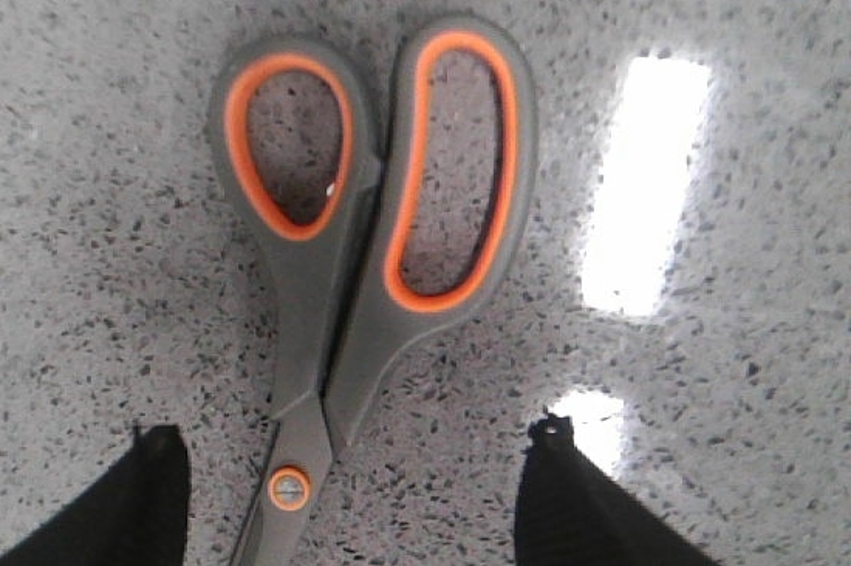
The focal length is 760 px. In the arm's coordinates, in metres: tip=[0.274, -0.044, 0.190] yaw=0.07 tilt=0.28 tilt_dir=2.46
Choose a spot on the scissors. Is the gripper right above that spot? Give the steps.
Scissors: pixel (350, 313)
Going straight down, the gripper lands at: (406, 361)
Gap right in the picture ~ -0.014 m
Gap up in the picture ~ 0.011 m
Picture right, in the arm's axes = (cos(yaw), sin(yaw)) = (cos(0.07), sin(0.07)) = (0.998, 0.070)
Picture up, in the arm's axes = (-sin(yaw), cos(yaw)) = (-0.070, 0.998)
Move = gap right * picture right + gap up * picture up = -0.014 * (0.998, 0.070) + 0.011 * (-0.070, 0.998) = (-0.015, 0.010) m
Goal = tip + move = (0.274, -0.044) + (-0.015, 0.010) = (0.259, -0.034) m
Length of the move = sqrt((-0.015)**2 + 0.010**2) = 0.018 m
Lined up (within 0.02 m)? 0.018 < 0.02, so yes
